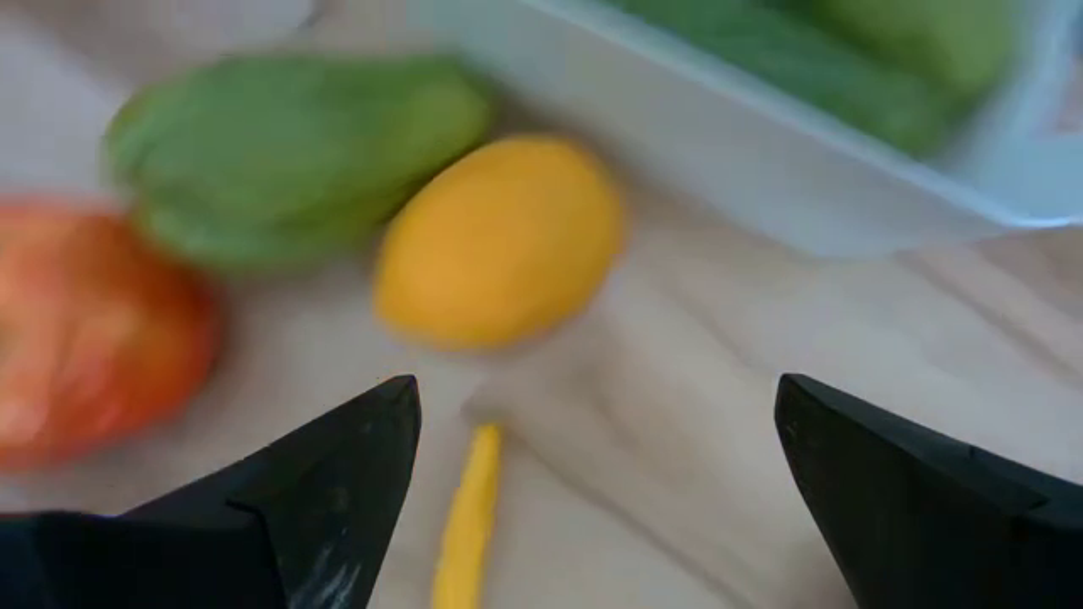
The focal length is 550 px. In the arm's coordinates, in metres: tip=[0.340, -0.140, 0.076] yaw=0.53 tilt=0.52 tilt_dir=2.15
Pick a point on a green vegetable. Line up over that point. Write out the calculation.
Green vegetable: at (296, 142)
Going straight down, the gripper lands at: (586, 399)
Gap right in the picture ≈ -0.075 m
Gap up in the picture ≈ 0.062 m
Picture right, in the arm's axes = (cos(yaw), sin(yaw)) = (cos(0.53), sin(0.53)) = (0.863, 0.506)
Picture up, in the arm's axes = (-sin(yaw), cos(yaw)) = (-0.506, 0.863)
Move = gap right × picture right + gap up × picture up = -0.075 × (0.863, 0.506) + 0.062 × (-0.506, 0.863) = (-0.096, 0.016) m
New position = tip + move = (0.340, -0.140) + (-0.096, 0.016) = (0.244, -0.124) m
Length of the move = √((-0.096)² + 0.016²) = 0.097 m
Already lined up (within 0.02 m)? 0.097 ≥ 0.02, so no
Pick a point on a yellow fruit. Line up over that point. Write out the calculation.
Yellow fruit: at (500, 239)
Going straight down, the gripper lands at: (586, 399)
Gap right in the picture ≈ -0.025 m
Gap up in the picture ≈ 0.041 m
Picture right, in the arm's axes = (cos(yaw), sin(yaw)) = (cos(0.53), sin(0.53)) = (0.863, 0.506)
Picture up, in the arm's axes = (-sin(yaw), cos(yaw)) = (-0.506, 0.863)
Move = gap right × picture right + gap up × picture up = -0.025 × (0.863, 0.506) + 0.041 × (-0.506, 0.863) = (-0.042, 0.023) m
New position = tip + move = (0.340, -0.140) + (-0.042, 0.023) = (0.298, -0.117) m
Length of the move = √((-0.042)² + 0.023²) = 0.048 m
Already lined up (within 0.02 m)? 0.048 ≥ 0.02, so no
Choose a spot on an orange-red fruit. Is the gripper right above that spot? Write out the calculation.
Orange-red fruit: at (85, 330)
Going straight down, the gripper lands at: (586, 399)
Gap right in the picture ≈ -0.128 m
Gap up in the picture ≈ 0.016 m
Picture right, in the arm's axes = (cos(yaw), sin(yaw)) = (cos(0.53), sin(0.53)) = (0.863, 0.506)
Picture up, in the arm's axes = (-sin(yaw), cos(yaw)) = (-0.506, 0.863)
Move = gap right × picture right + gap up × picture up = -0.128 × (0.863, 0.506) + 0.016 × (-0.506, 0.863) = (-0.119, -0.051) m
New position = tip + move = (0.340, -0.140) + (-0.119, -0.051) = (0.221, -0.191) m
Length of the move = √((-0.119)² + (-0.051)²) = 0.129 m
Lined up (within 0.02 m)? 0.129 ≥ 0.02, so no
